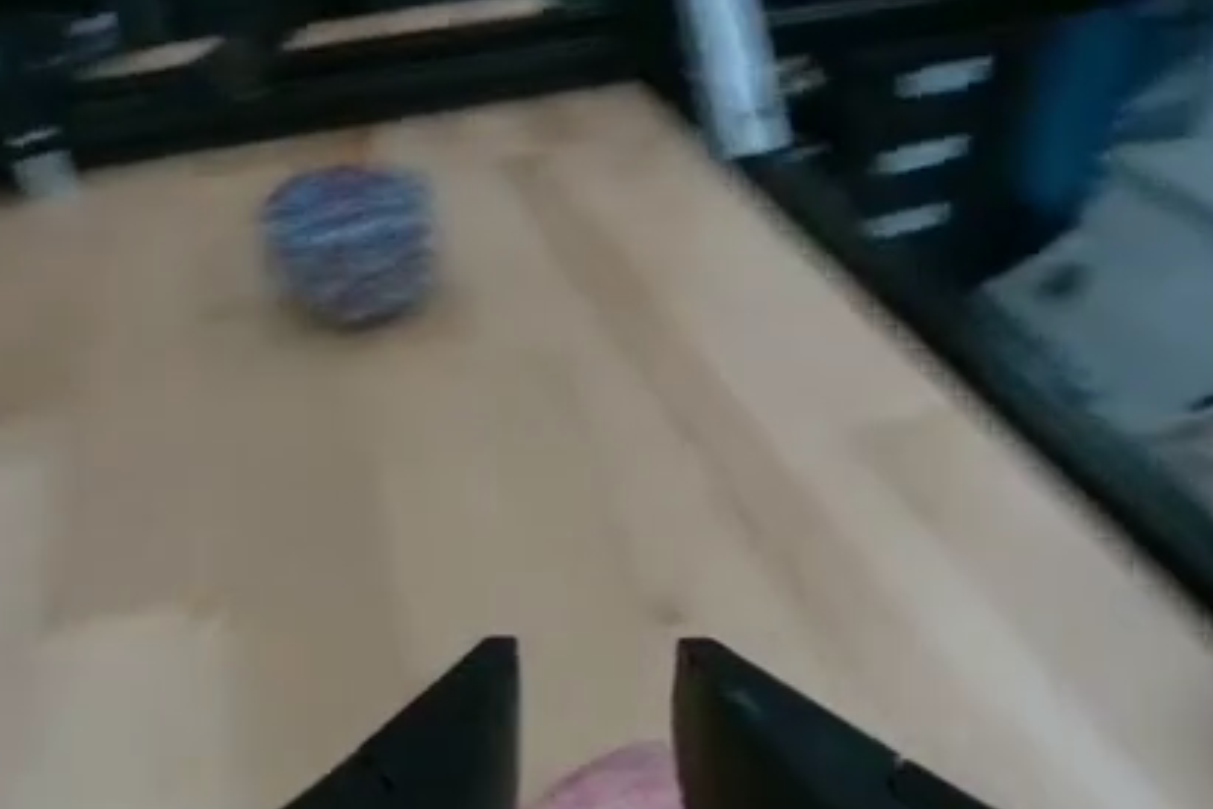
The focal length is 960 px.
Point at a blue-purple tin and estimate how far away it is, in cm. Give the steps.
Location: (352, 243)
Edges: (264, 249), (438, 249)
Size in the image = 438 - 264 = 174 px
True size ≈ 6.3 cm
Depth = focal length * true size / size in the image = 960 * 6.3 / 174 = 34.8 cm
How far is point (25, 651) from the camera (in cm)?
25.2
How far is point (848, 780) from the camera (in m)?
0.07
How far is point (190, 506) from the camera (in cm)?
28.9
